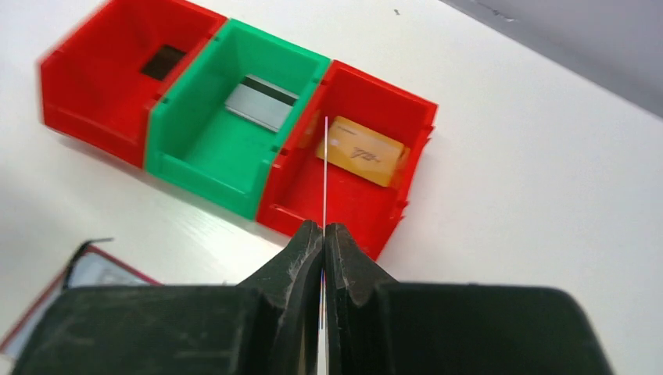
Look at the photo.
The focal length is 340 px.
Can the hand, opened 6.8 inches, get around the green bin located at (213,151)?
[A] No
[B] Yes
B
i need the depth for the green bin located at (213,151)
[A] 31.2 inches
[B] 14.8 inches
B
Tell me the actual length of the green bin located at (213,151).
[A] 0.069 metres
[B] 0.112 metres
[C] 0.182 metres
C
